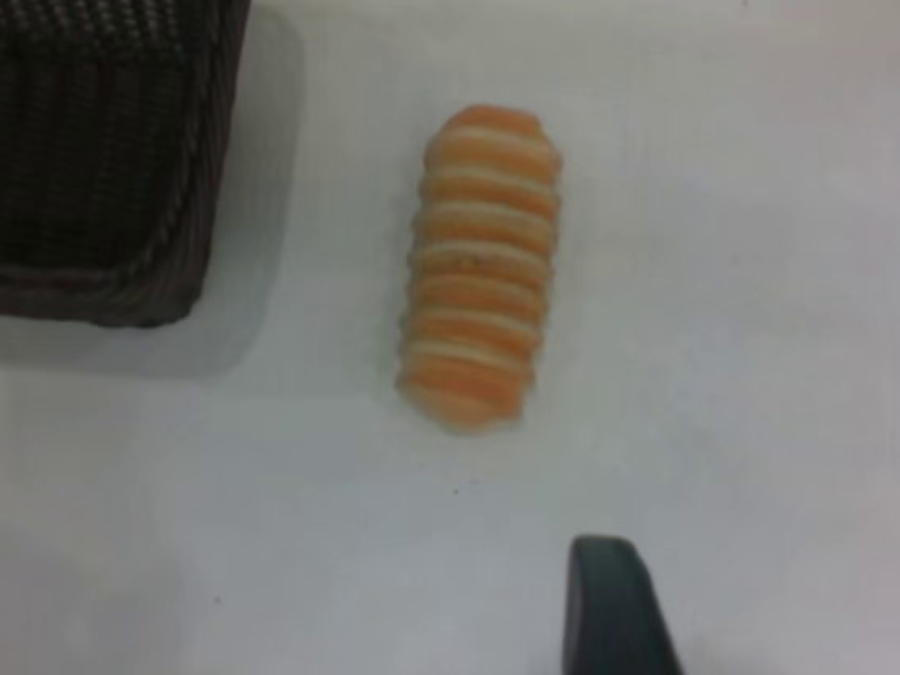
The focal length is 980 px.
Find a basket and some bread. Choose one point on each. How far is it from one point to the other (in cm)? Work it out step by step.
Basket: at (61, 97), depth ≈ 49.1 cm
Bread: at (487, 219), depth ≈ 41.8 cm
Difference in the image plane ≈ 21.8 cm
Depth difference = 49.1 − 41.8 = 7.3 cm
Total distance = √(difference in the image plane² + depth difference²) = √(21.8² + 7.3²) = 23.0 cm
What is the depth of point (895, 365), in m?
0.429
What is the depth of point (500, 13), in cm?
49.9
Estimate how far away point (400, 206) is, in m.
0.470
